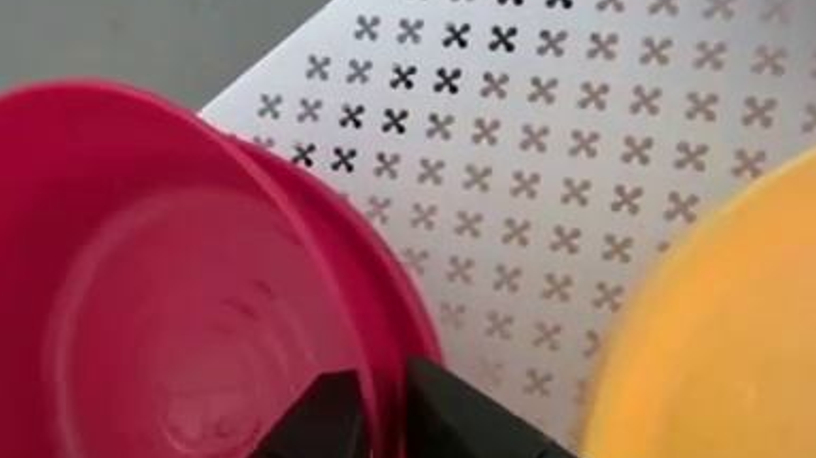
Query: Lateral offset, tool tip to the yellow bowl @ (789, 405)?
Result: Right: 7.0 centimetres.
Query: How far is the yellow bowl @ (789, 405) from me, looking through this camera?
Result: 11.4 centimetres.
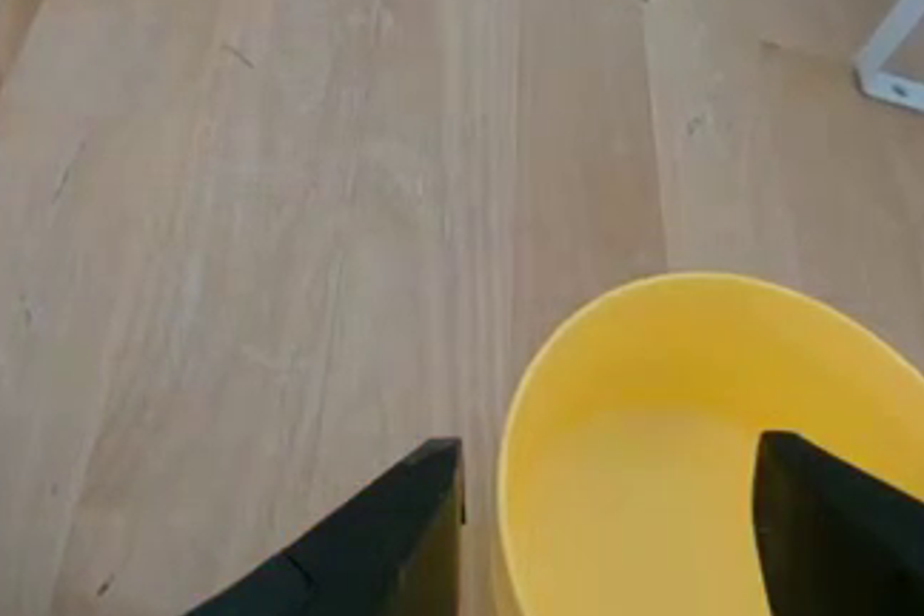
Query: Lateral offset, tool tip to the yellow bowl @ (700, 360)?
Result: Right: 3.5 centimetres.
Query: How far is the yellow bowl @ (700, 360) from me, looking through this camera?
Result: 22.7 centimetres.
